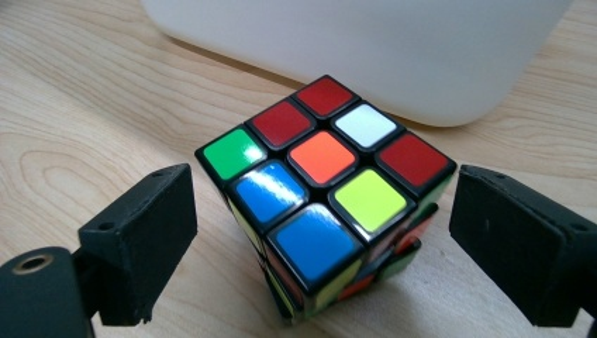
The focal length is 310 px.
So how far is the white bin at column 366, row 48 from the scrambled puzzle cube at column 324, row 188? 0.084 meters
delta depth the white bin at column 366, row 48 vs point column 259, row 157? 0.047 meters
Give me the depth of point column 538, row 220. 0.065 meters
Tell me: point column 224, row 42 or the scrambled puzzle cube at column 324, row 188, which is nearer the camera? The scrambled puzzle cube at column 324, row 188
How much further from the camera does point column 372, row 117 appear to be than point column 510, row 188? 0.023 meters
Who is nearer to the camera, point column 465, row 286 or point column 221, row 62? Point column 465, row 286
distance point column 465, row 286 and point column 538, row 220 0.069 meters
